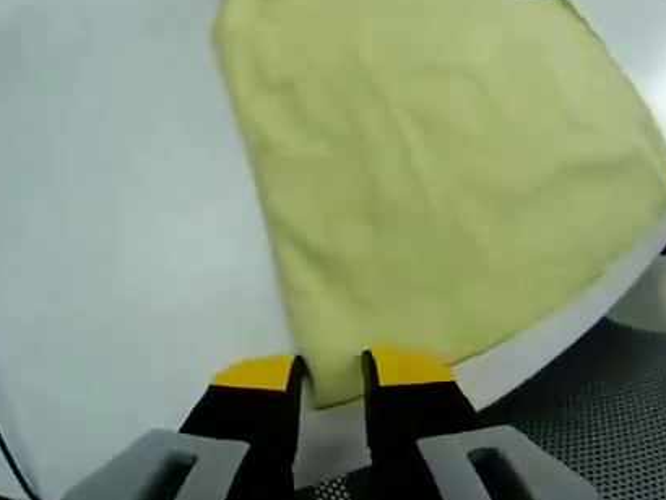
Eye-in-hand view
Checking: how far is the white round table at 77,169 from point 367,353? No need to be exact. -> Close to 0.16 metres.
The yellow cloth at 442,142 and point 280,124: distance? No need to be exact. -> I'd say 0.08 metres.
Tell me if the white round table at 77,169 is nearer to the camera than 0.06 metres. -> no
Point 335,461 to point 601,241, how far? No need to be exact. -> The distance is about 0.19 metres.
